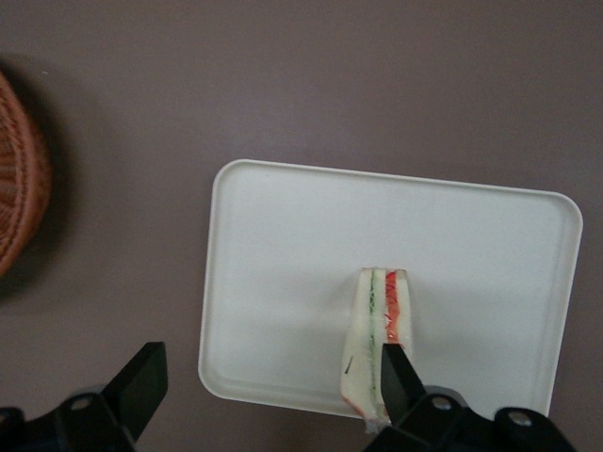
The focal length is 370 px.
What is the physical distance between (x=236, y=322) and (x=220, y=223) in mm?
111

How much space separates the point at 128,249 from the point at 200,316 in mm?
111

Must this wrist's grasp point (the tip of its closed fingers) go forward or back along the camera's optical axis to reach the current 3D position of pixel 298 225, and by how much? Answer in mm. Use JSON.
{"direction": "forward", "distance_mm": 228}

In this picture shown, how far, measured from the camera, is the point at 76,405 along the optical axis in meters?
0.102

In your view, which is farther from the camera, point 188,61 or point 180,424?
point 180,424

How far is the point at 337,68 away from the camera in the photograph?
37.7cm

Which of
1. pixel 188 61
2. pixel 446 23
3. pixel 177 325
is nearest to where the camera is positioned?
pixel 446 23

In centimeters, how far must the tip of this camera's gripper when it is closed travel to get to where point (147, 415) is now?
5.7

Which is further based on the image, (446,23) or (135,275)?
(135,275)

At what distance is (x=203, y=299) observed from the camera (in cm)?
39.7

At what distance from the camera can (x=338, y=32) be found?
37.4cm

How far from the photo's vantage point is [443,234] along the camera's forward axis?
381 millimetres

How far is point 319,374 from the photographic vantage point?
40.5 centimetres

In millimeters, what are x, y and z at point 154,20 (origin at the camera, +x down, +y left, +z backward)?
(-225, 160, -387)

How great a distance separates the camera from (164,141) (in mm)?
397

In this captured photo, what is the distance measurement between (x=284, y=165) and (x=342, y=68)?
0.383 ft

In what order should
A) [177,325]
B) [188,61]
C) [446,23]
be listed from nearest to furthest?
[446,23] → [188,61] → [177,325]

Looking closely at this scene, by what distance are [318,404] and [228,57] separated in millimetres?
390

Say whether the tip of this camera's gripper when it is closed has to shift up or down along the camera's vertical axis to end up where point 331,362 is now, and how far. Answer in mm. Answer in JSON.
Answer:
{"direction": "down", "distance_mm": 92}

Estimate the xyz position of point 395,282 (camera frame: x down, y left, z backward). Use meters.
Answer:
(0.053, -0.093, -0.375)

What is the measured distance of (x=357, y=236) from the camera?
1.273ft

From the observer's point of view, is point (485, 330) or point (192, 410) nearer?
point (485, 330)

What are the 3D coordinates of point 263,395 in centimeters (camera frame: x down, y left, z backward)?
(18.5, 4.6, -41.0)

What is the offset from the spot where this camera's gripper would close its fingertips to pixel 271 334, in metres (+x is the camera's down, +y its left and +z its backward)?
(0.063, 0.024, -0.242)

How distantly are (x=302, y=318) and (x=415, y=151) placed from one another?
0.214 metres

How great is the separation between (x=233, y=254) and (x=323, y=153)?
146 millimetres

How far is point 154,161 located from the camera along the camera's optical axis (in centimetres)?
39.9
